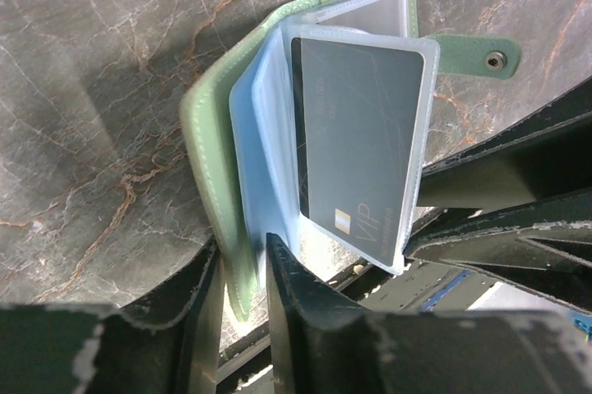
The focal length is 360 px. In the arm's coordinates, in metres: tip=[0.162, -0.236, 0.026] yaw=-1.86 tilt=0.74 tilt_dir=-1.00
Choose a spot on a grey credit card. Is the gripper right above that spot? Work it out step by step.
Grey credit card: pixel (356, 81)
Spot straight below the gripper: (245, 242)
Offset right in the picture ≈ 0.029 m
Offset up in the picture ≈ 0.064 m
Picture right, in the arm's axes = (cos(yaw), sin(yaw)) = (cos(-1.86), sin(-1.86)) = (-0.285, -0.958)
Picture up, in the arm's axes = (-sin(yaw), cos(yaw)) = (0.958, -0.285)
Move = offset right × picture right + offset up × picture up = 0.029 × (-0.285, -0.958) + 0.064 × (0.958, -0.285) = (0.053, -0.046) m
New position = tip + move = (0.162, -0.236) + (0.053, -0.046) = (0.215, -0.282) m
Length of the move = √(0.053² + (-0.046)²) = 0.070 m
Lined up (within 0.02 m)? 0.070 ≥ 0.02, so no
